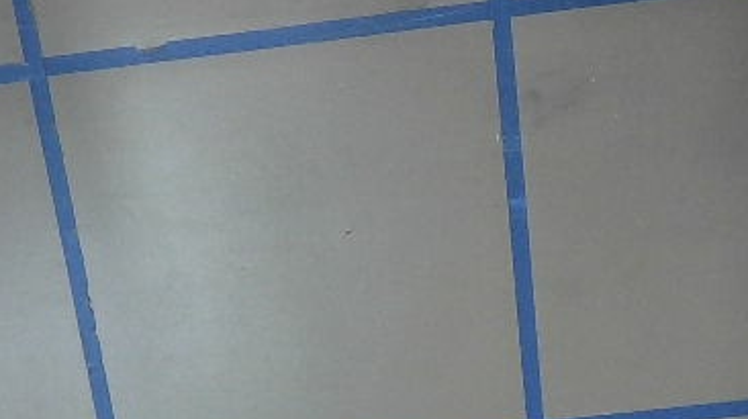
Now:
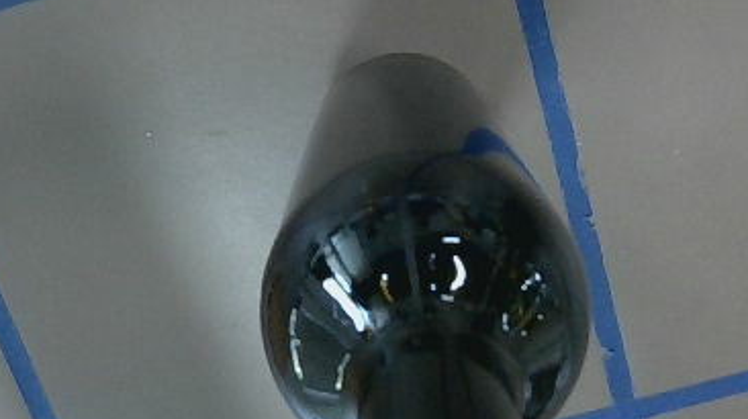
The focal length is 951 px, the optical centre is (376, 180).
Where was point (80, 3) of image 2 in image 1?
out of view
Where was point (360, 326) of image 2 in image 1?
out of view
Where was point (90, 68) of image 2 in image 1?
out of view
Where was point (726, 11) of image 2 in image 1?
[192, 205]
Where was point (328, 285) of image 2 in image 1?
out of view
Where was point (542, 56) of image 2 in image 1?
[65, 215]
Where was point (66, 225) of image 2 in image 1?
out of view
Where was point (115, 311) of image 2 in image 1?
out of view
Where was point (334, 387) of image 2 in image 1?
out of view
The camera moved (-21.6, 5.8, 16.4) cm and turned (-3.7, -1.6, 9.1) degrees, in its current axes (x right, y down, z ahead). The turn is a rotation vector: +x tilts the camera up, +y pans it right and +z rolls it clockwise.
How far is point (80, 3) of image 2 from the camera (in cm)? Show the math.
In image 1: out of view, so can't triangulate
Estimated depth ~ 35.7 cm
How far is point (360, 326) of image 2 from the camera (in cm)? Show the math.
In image 1: out of view, so can't triangulate
Estimated depth ~ 18.2 cm
